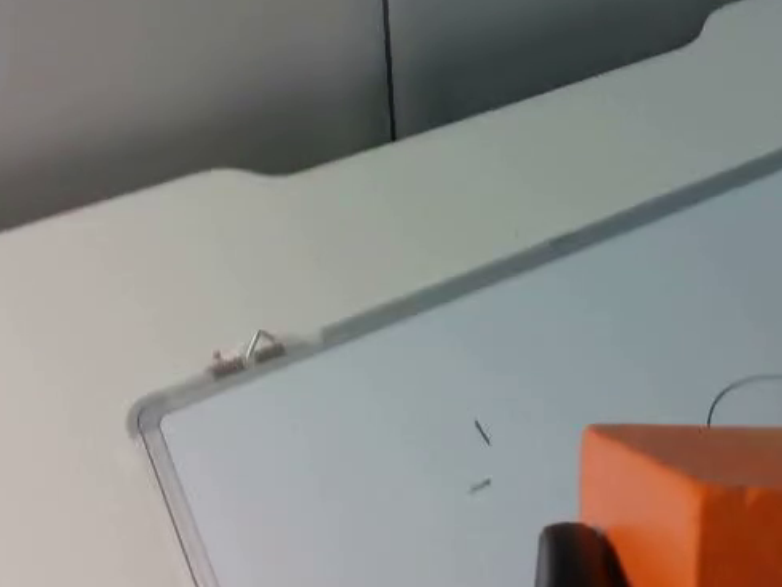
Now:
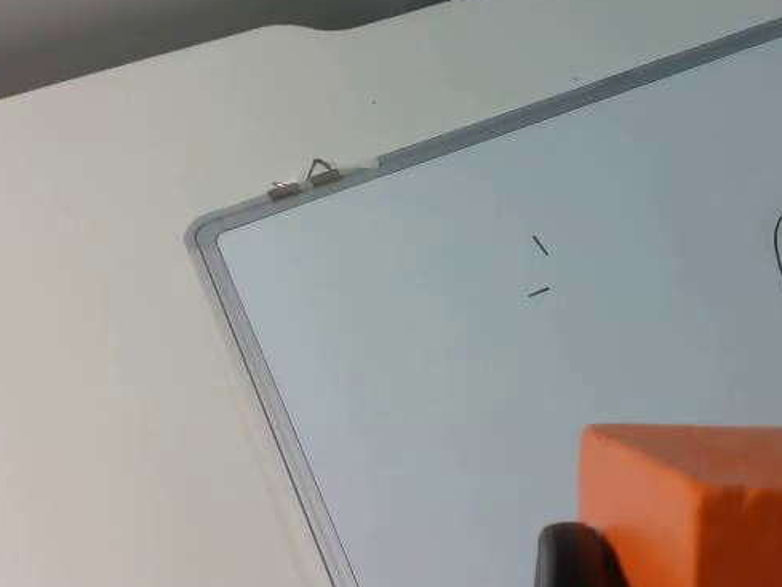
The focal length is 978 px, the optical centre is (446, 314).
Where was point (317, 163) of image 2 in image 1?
[261, 335]
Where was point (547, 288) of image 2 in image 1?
[488, 481]
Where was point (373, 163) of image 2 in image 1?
[316, 336]
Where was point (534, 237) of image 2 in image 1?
[476, 422]
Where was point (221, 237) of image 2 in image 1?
[164, 420]
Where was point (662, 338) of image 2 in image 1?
hidden
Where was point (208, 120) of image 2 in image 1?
[151, 280]
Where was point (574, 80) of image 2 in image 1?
[516, 239]
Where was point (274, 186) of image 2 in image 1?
[216, 360]
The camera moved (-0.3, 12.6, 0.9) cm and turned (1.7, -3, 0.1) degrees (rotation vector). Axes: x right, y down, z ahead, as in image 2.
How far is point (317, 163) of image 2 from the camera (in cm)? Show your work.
Match in image 1: (261, 335)
Lens distortion: small
Corrected for the turn = (261, 335) rotated by (-1.7, 3, -0.1) degrees = (313, 364)
Parallax in y = 364 − 163 = 201 px
Pixels from centre = 364 − 314 = 50 px
Depth = (focal length × move down − pixels from centre × move ahead) / parallax = (978 × 12.6 − 50 × 0.9) / 201 = (12322.8 − 45) / 201 = 12277.8 / 201 = 61.1 cm
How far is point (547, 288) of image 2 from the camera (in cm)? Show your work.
Match in image 1: (488, 481)
Lens distortion: small
Corrected for the turn = (488, 481) rotated by (-1.7, 3, -0.1) degrees = (540, 512)
Parallax in y = 512 − 288 = 224 px
Pixels from centre = 512 − 314 = 198 px
Depth = (focal length × move down − pixels from centre × move ahead) / parallax = (978 × 12.6 − 198 × 0.9) / 224 = (12322.8 − 178.2) / 224 = 12144.6 / 224 = 54.2 cm
